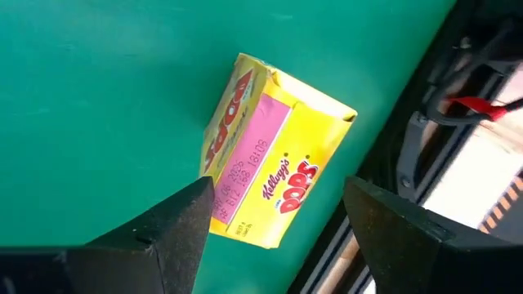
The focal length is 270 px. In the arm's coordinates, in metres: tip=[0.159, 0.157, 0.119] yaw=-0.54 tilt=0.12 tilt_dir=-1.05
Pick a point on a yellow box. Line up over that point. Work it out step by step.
Yellow box: pixel (279, 126)
Spot straight below the gripper: (286, 189)
Gap right in the image ≈ -0.003 m
Gap up in the image ≈ 0.027 m
Image right, in the arm's axes = (cos(yaw), sin(yaw)) = (cos(-0.54), sin(-0.54)) = (0.858, -0.514)
Image up, in the arm's axes = (-sin(yaw), cos(yaw)) = (0.514, 0.858)
Move = gap right * image right + gap up * image up = -0.003 * (0.858, -0.514) + 0.027 * (0.514, 0.858) = (0.011, 0.025) m
Target = tip + move = (0.159, 0.157) + (0.011, 0.025) = (0.170, 0.182) m
Length of the move = sqrt(0.011^2 + 0.025^2) = 0.027 m
Lined up already (within 0.02 m)? 0.027 >= 0.02, so no
